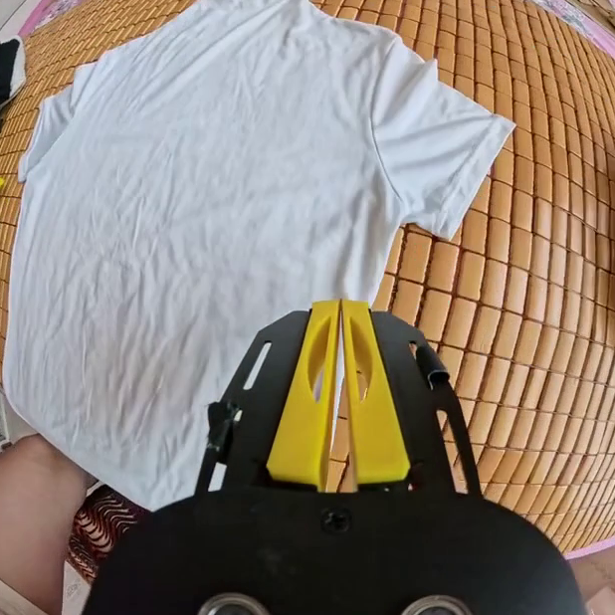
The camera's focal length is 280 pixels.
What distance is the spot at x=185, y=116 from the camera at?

24 cm

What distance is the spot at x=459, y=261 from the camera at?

20 cm

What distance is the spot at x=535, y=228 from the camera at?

20 cm

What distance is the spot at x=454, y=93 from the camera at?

20 cm

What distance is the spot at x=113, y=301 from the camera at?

24 cm

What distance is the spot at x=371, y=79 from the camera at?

21 cm

